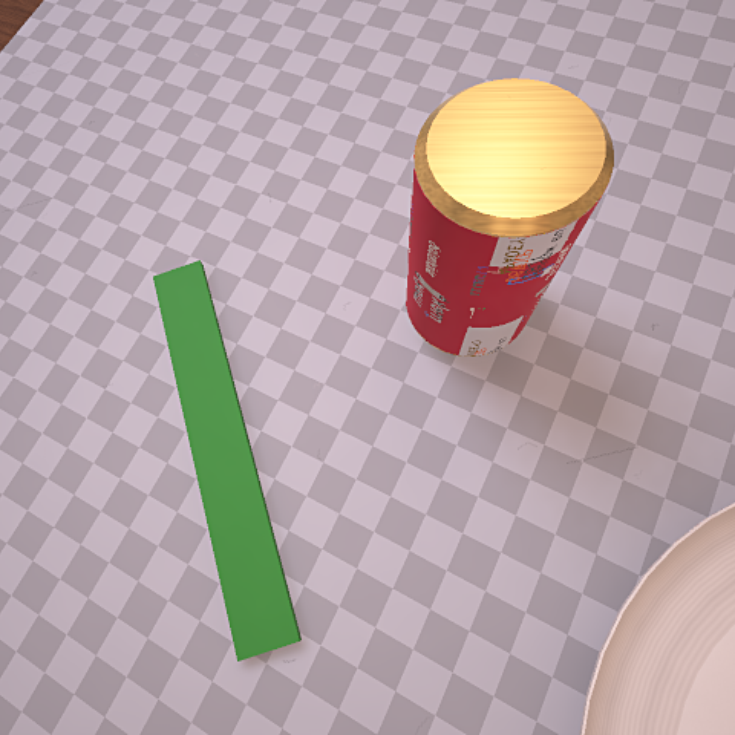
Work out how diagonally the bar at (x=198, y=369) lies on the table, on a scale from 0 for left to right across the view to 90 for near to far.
71°

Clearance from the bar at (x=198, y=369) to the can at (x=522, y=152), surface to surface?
103 mm

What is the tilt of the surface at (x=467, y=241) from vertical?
0°

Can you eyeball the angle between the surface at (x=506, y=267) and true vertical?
0°

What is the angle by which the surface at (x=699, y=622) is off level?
12°

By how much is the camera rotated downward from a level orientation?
71°

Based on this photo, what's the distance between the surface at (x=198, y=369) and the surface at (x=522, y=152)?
194 mm

